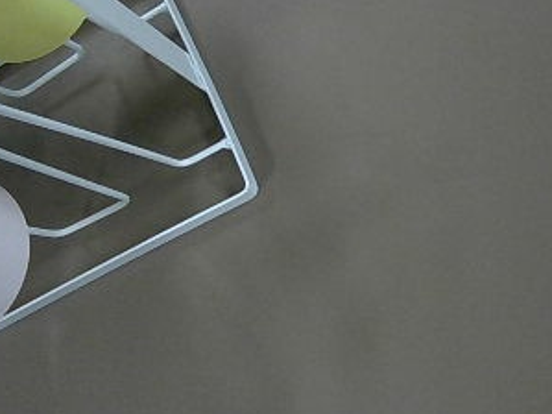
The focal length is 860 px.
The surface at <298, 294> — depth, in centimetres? 39.8
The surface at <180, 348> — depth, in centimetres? 41.1
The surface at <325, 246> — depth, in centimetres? 39.7
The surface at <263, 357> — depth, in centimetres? 39.9
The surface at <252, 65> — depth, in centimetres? 41.7
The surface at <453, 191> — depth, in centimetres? 38.3
